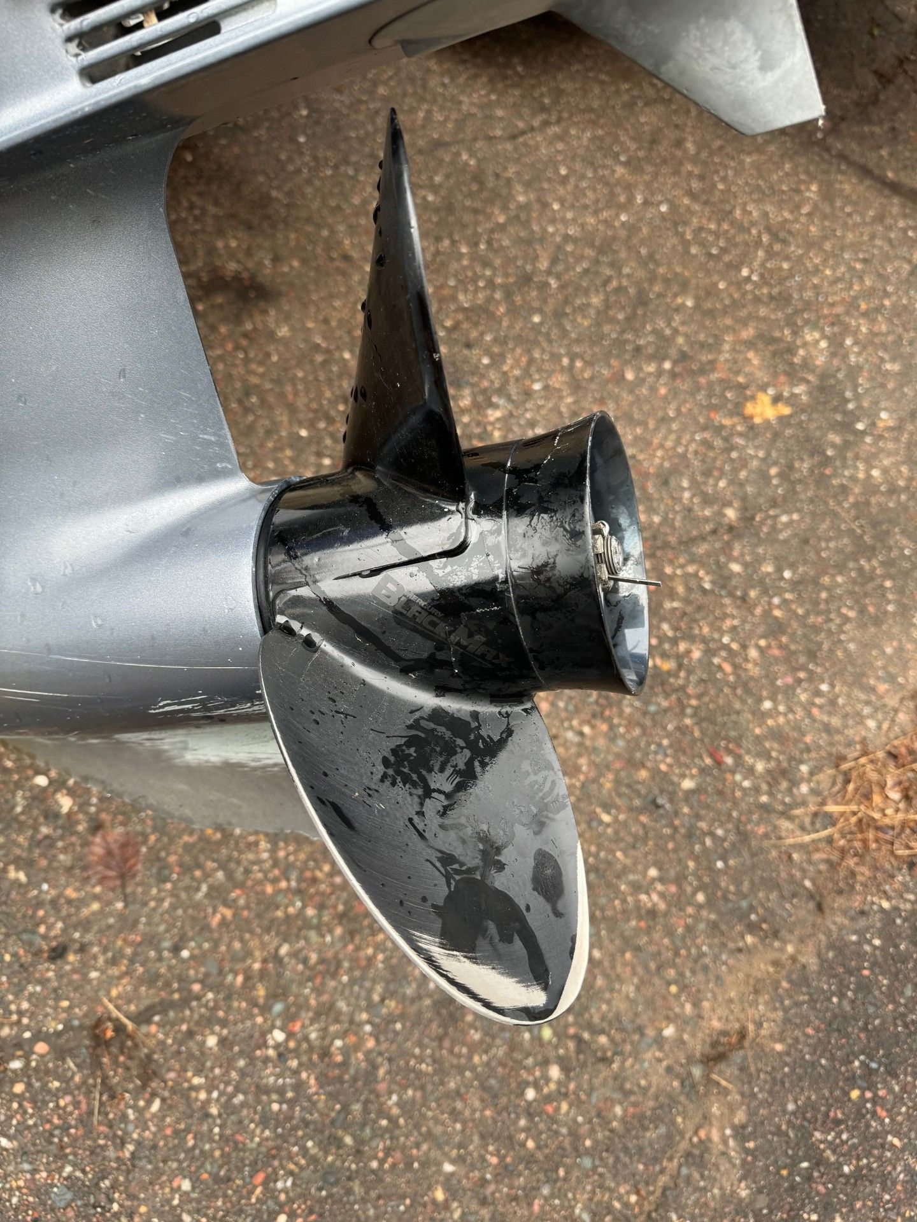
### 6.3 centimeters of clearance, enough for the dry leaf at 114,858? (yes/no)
yes

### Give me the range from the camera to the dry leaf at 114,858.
78.6 centimeters.

